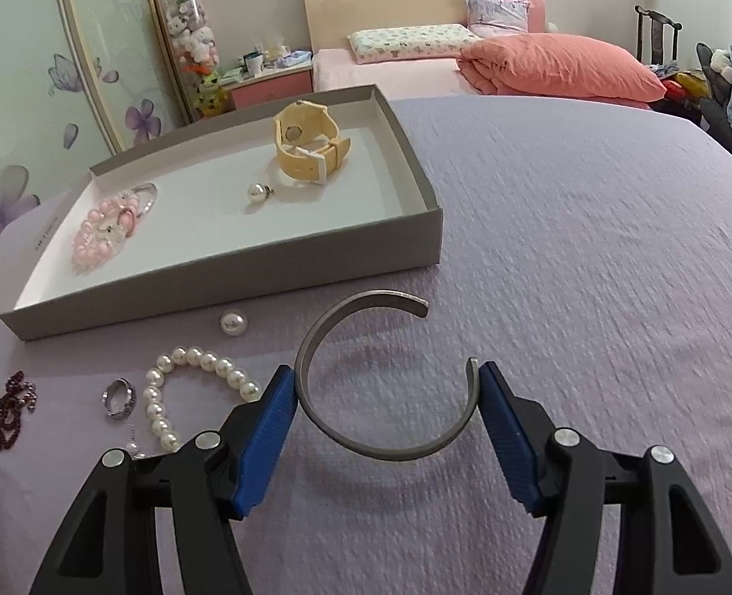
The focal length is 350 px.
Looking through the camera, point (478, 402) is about 0.11 m away.
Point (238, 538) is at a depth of 0.10 m.
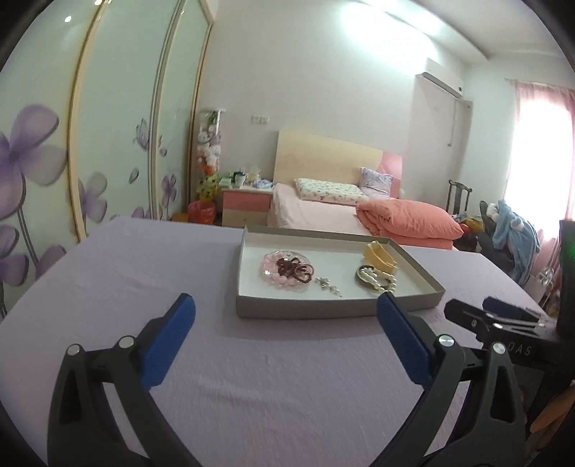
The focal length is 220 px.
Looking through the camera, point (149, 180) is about 1.25 m away.
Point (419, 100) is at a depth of 2.02 m.
